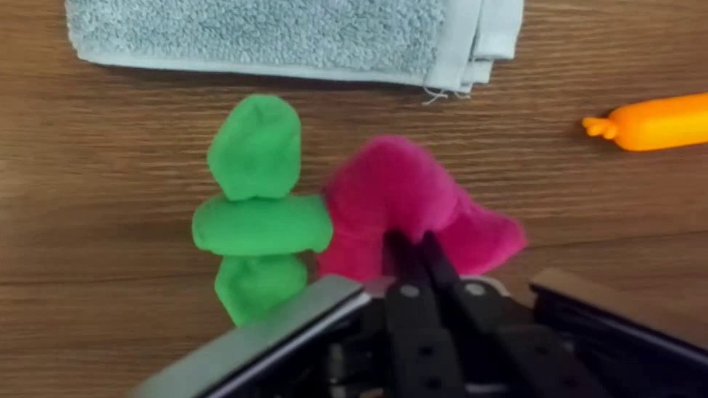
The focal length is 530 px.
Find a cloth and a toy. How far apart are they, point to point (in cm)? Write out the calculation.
Cloth: pixel (311, 12), depth ≈ 19.7 cm
Toy: pixel (706, 117), depth ≈ 21.7 cm
Offset across the image ≈ 16.5 cm
Depth offset = 21.7 − 19.7 = 2.0 cm
Total distance = √(offset across the image² + depth offset²) = √(16.5² + 2.0²) = 16.6 cm
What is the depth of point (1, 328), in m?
0.247
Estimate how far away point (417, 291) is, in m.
0.122
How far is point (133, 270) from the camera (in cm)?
24.2
